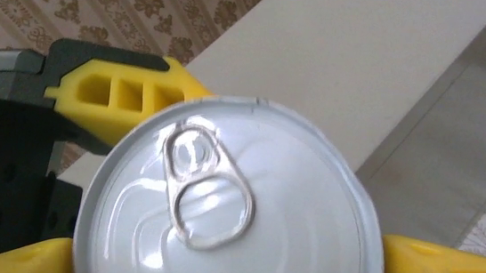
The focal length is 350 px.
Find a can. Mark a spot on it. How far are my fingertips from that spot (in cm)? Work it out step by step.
Where the fingertips would meet: pixel (224, 253), depth ≈ 9.3 cm
Can: pixel (228, 221), depth ≈ 8.3 cm
Forward = object depth - fingertip depth = 8.3 - 9.3 = -1.0 cm
Right of the fingertips ≈ 0.1 cm
Down from the fingertips ≈ -1.1 cm
Distance = √(forward² + right² + down²) = √((-1.0)² + 0.1² + (-1.1)²) = 1.5 cm
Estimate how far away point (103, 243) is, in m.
0.087
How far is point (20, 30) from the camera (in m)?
0.594
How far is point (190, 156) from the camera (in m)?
0.090
